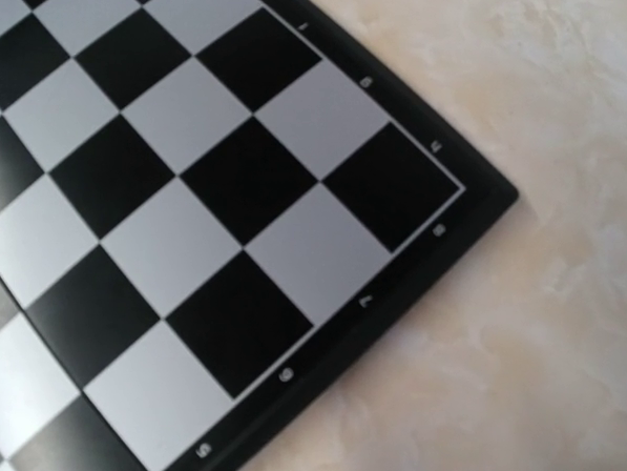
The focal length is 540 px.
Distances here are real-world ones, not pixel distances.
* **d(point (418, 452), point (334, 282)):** 60 millimetres
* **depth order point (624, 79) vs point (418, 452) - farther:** Point (624, 79)
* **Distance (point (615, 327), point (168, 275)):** 151 millimetres
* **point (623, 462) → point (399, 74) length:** 159 millimetres
